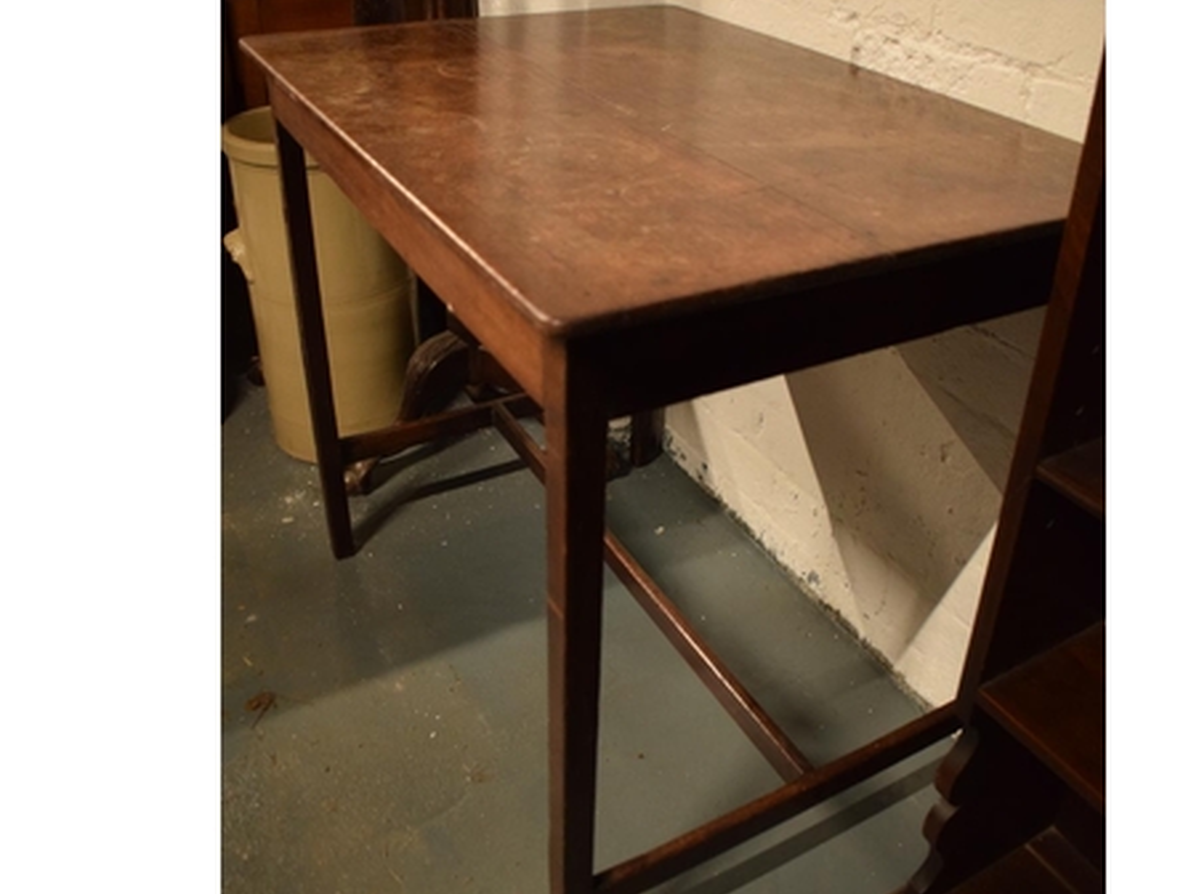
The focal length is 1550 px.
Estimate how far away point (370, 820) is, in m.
1.983
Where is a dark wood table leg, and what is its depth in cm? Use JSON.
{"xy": [572, 661], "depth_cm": 155.7}
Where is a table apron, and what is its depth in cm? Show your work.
Location: (817, 325)
Edges: (578, 357), (1051, 267)
Apparent size = sqrt((1051 - 578)^2 + (357 - 267)^2) = 481 px
Physical size: about 47.1 cm
Distance = focal length * physical size / apparent size = 1550 * 47.1 / 481 = 151.8 cm
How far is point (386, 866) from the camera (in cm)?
192.9
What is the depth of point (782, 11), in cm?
215.8
